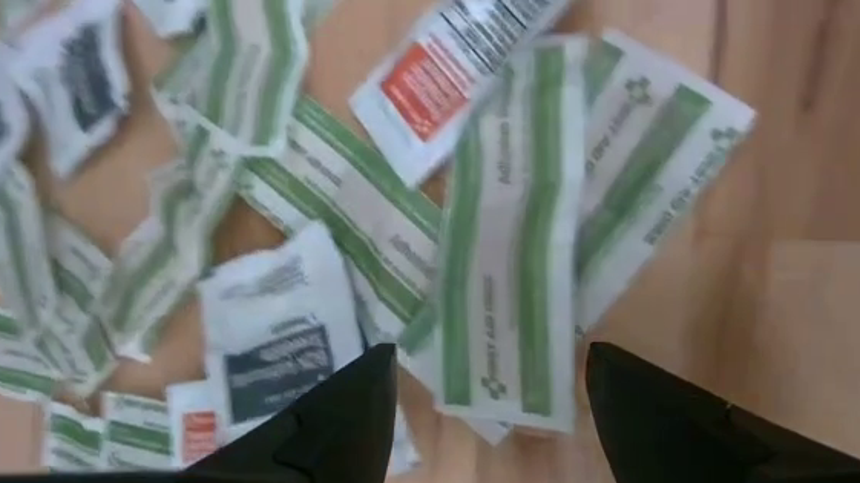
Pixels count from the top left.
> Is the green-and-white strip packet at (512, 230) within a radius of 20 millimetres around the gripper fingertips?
nope
